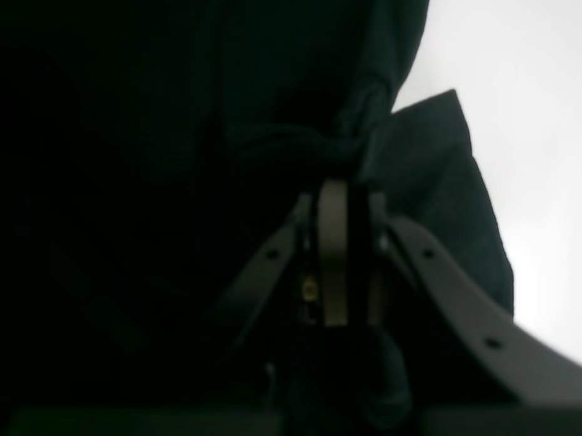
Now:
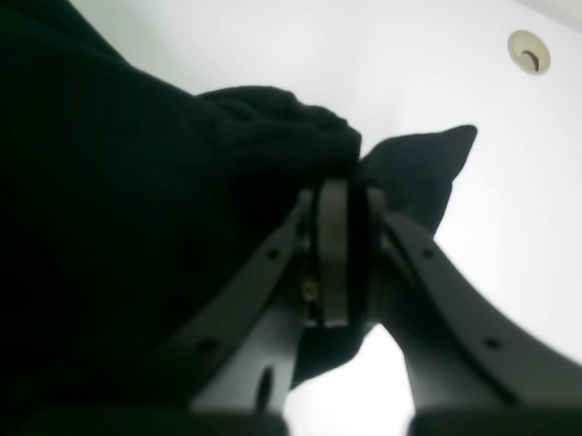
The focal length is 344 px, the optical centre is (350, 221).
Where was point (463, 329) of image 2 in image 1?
on the gripper
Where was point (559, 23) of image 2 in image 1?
out of view
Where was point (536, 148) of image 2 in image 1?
out of view
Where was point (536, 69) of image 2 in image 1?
out of view
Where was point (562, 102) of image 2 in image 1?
out of view
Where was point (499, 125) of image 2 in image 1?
out of view
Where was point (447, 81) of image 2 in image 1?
out of view
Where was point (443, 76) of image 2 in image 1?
out of view
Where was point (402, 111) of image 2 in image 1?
out of view
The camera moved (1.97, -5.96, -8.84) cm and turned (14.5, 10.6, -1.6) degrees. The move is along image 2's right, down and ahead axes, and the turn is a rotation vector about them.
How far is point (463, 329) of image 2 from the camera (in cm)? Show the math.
Match in image 1: it moves with the camera, so can't triangulate
Depth by eye ~ 6.1 cm
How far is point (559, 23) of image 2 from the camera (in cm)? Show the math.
Match in image 1: out of view, so can't triangulate
Depth by eye ~ 48.7 cm
